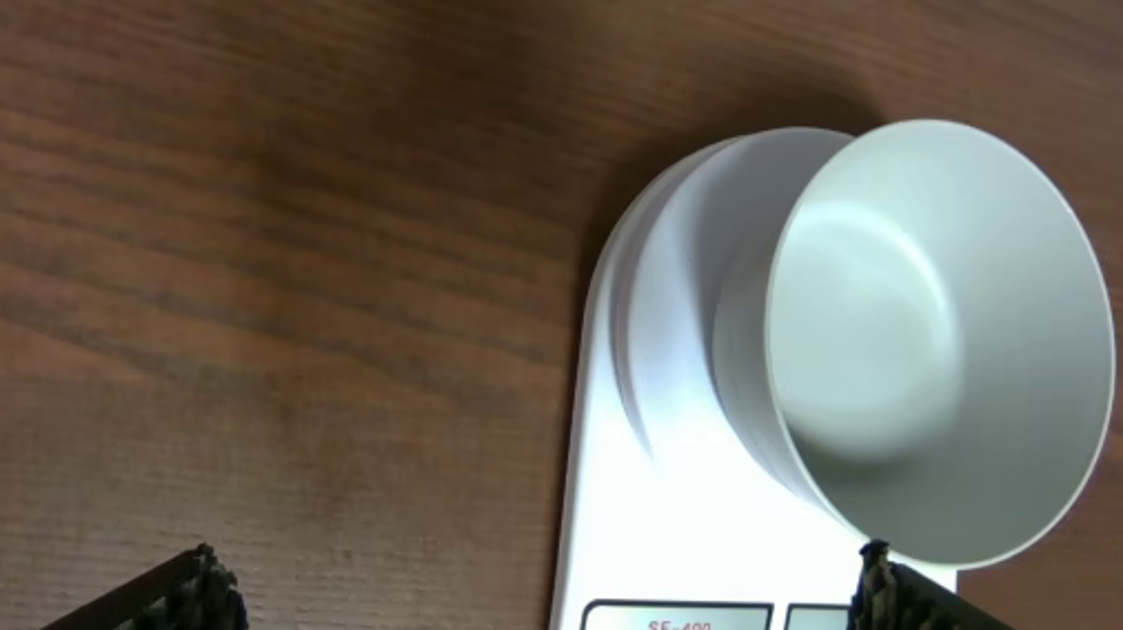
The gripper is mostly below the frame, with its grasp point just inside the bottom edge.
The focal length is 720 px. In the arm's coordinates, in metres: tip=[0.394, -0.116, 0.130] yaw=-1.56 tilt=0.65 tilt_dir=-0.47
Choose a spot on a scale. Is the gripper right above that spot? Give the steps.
Scale: at (709, 566)
Going straight down, the gripper lands at: (399, 502)
Offset right in the picture ≈ 0.095 m
Offset up in the picture ≈ -0.020 m
Picture right, in the arm's axes = (cos(yaw), sin(yaw)) = (cos(-1.56), sin(-1.56)) = (0.011, -1.000)
Picture up, in the arm's axes = (-sin(yaw), cos(yaw)) = (1.000, 0.011)
Move = offset right * picture right + offset up * picture up = 0.095 * (0.011, -1.000) + (-0.020) * (1.000, 0.011) = (-0.019, -0.095) m
New position = tip + move = (0.394, -0.116) + (-0.019, -0.095) = (0.375, -0.211) m
Distance to move = sqrt((-0.019)^2 + (-0.095)^2) = 0.097 m
Lined up (within 0.02 m)? 0.097 >= 0.02, so no
